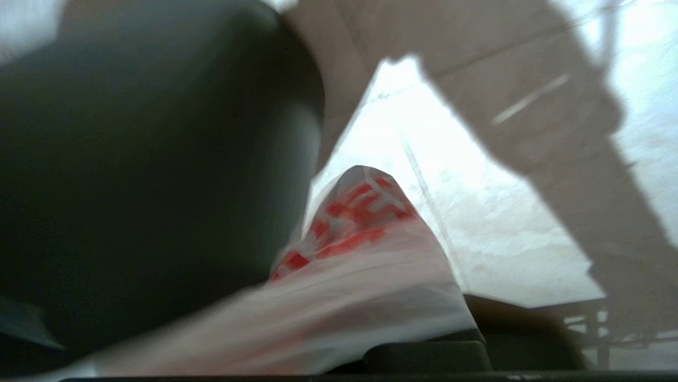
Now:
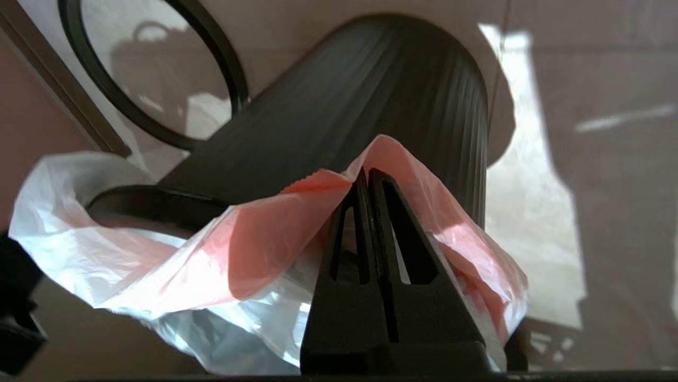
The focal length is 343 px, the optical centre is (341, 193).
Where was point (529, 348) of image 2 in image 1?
[571, 334]
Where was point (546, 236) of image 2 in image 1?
[517, 227]
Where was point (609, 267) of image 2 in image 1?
[590, 231]
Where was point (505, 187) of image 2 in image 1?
[454, 200]
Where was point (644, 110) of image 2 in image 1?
[525, 97]
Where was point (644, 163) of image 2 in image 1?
[555, 136]
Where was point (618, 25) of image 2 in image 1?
[460, 45]
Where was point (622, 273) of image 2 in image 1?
[604, 233]
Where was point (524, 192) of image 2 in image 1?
[474, 198]
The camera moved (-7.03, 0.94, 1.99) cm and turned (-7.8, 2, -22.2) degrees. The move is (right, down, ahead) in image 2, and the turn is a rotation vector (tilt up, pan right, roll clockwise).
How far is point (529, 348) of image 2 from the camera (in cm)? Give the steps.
Match in image 1: (571, 334)
Lens distortion: small
With the camera's turn undone = (571, 334) rotated by (7.8, -2, 22.2) degrees = (486, 348)
Parallax in x = 486 − 529 = -43 px
Pixels from centre = 486 − 341 = 145 px
Depth = (focal length × move right − pixels from centre × move ahead) ÷ parallax = (343 × (-7.03) − 145 × 1.99) ÷ (-43) = (-2411.29 − 288.55) ÷ (-43) = -2699.84 ÷ (-43) = 62.8 cm
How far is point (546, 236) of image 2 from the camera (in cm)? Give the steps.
Match in image 1: (517, 227)
Lens distortion: small
With the camera's turn undone = (517, 227) rotated by (7.8, -2, 22.2) degrees = (483, 241)
Parallax in x = 483 − 546 = -63 px
Pixels from centre = 483 − 341 = 142 px
Depth = (focal length × move right − pixels from centre × move ahead) ÷ parallax = (343 × (-7.03) − 142 × 1.99) ÷ (-63) = (-2411.29 − 282.58) ÷ (-63) = -2693.87 ÷ (-63) = 42.8 cm
